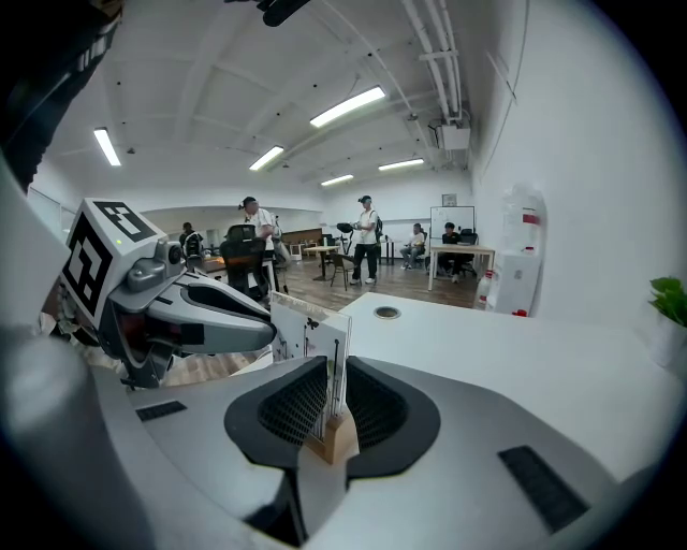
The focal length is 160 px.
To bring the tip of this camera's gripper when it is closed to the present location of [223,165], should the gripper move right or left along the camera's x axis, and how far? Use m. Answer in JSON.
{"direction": "left", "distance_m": 2.959}

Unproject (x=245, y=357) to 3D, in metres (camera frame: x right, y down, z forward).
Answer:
(-0.827, 0.706, 1.204)

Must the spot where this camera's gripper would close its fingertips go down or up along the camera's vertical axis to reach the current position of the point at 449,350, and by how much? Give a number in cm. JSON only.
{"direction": "down", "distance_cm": 8.2}

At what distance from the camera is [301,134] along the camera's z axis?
2738 millimetres

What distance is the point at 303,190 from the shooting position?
16.184 ft

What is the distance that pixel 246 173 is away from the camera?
11.880ft

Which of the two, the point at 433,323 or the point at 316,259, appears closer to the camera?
the point at 433,323

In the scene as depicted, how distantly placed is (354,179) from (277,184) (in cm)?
238.2

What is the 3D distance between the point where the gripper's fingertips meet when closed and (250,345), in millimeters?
77

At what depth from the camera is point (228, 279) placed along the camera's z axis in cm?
143.6

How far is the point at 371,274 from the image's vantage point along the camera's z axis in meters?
2.92

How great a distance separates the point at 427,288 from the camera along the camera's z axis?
2.44 m

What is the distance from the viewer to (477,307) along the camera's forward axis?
5.086 feet

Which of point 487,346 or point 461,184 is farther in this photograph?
point 461,184

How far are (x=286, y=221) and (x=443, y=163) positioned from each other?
4.96 meters

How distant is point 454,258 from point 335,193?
14.452 feet

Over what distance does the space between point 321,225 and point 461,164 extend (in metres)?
4.55

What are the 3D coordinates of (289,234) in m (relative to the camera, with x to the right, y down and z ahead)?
(-1.784, -1.376, 5.361)

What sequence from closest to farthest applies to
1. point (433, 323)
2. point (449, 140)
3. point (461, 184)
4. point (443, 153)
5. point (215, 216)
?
point (433, 323) → point (449, 140) → point (443, 153) → point (461, 184) → point (215, 216)

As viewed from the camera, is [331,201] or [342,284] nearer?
[342,284]

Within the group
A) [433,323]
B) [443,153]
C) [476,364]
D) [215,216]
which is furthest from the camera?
[215,216]

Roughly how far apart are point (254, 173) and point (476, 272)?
19.147 ft

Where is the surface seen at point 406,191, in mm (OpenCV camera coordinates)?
(1831, -2360, 4172)

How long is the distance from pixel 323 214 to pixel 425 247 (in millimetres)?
3745

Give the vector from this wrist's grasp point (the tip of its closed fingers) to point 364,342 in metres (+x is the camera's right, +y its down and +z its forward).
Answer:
(0.051, 0.077, 0.195)

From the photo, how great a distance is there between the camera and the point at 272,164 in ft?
11.72

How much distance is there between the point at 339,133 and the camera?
2531 mm
